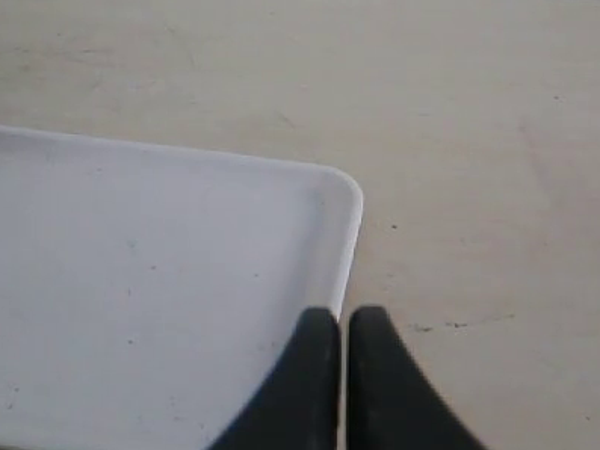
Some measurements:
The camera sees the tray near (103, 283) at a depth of 36.9 cm.
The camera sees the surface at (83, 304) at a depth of 35.7 cm.
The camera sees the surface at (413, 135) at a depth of 46.5 cm.
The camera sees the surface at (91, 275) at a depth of 37.2 cm.
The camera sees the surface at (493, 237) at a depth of 38.7 cm.
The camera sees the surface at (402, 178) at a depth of 42.9 cm.
